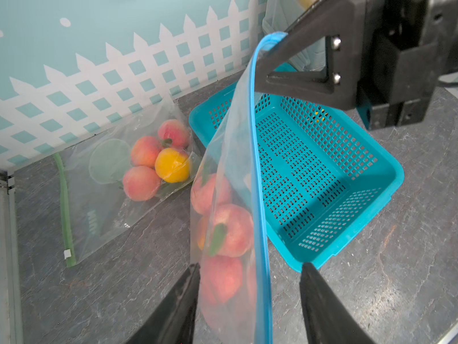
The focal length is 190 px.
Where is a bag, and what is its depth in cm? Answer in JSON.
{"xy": [132, 176], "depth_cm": 38.9}
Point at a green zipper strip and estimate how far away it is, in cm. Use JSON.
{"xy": [63, 199], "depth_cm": 42.2}
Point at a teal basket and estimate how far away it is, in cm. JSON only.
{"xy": [333, 177], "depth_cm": 44.6}
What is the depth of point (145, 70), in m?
0.485
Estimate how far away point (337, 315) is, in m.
0.064
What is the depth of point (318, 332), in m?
0.074
